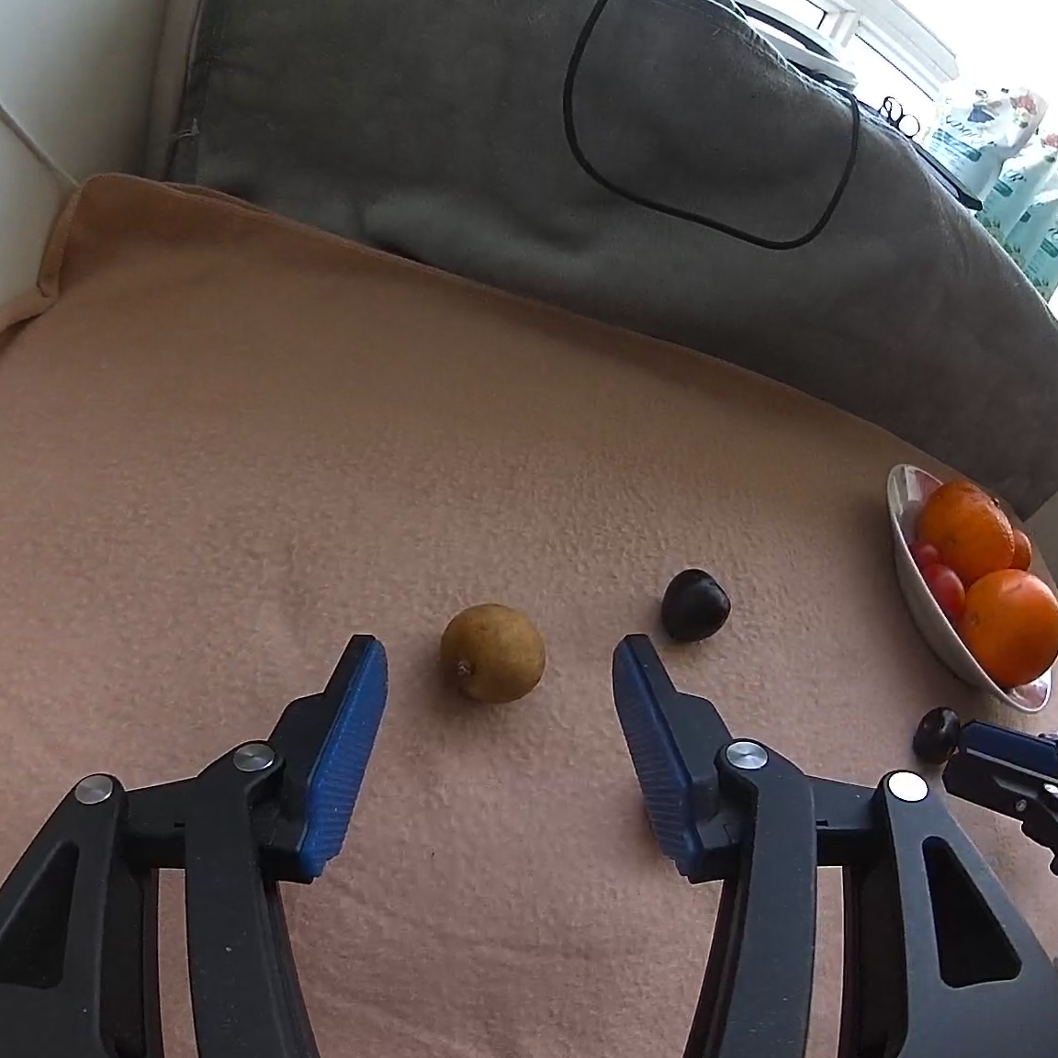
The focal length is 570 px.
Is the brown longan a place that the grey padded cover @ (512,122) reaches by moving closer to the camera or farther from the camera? closer
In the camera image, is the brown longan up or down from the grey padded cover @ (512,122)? down
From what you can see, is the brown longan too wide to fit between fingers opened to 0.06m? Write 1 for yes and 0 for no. 0
